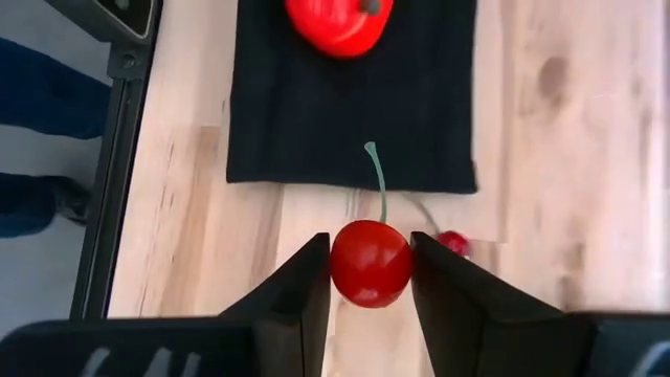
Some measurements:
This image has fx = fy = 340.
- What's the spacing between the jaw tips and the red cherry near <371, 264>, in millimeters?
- About 16 mm.
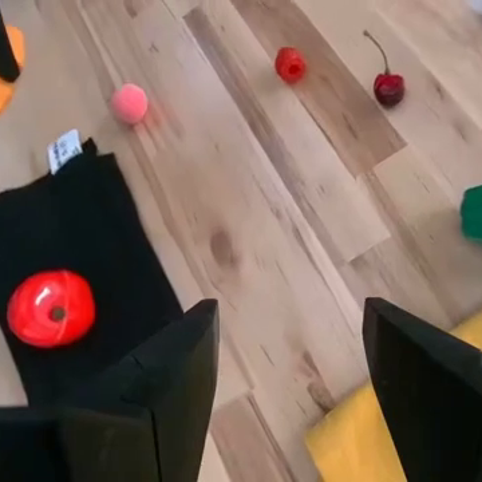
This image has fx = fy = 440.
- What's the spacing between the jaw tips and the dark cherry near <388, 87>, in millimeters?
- About 249 mm.
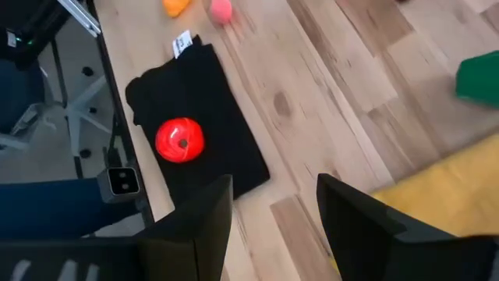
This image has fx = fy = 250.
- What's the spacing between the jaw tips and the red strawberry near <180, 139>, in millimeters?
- About 224 mm.
